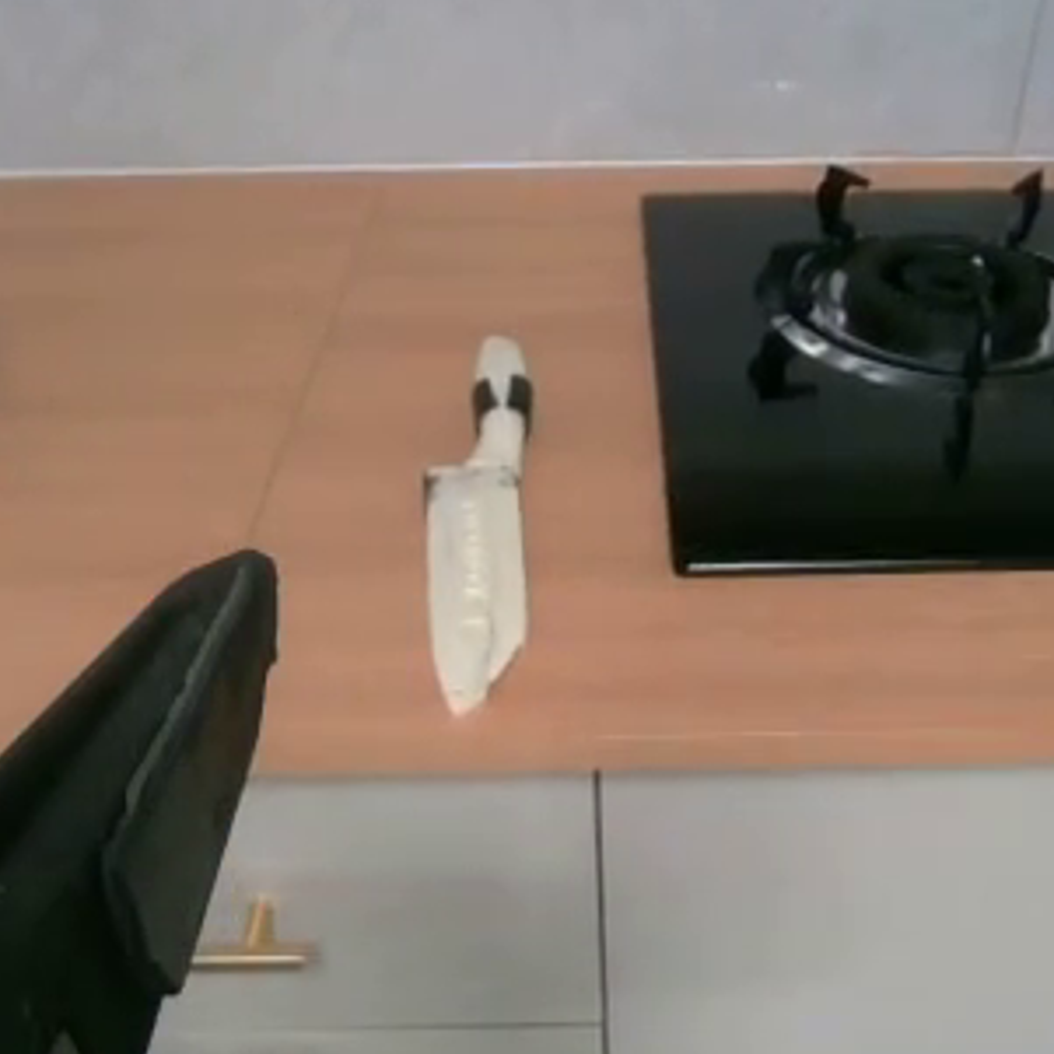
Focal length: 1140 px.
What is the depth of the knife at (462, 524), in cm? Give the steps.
Real span: about 3.6 cm
Opposite edges: (428, 524), (519, 525)
Span in pixels = sqrt((519 - 428)^2 + (525 - 524)^2) = 91 px
Distance = focal length * real span / span in pixels = 1140 * 3.6 / 91 = 45.1 cm
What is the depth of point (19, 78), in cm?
78.8
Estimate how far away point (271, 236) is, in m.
0.664
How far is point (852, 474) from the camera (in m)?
0.503
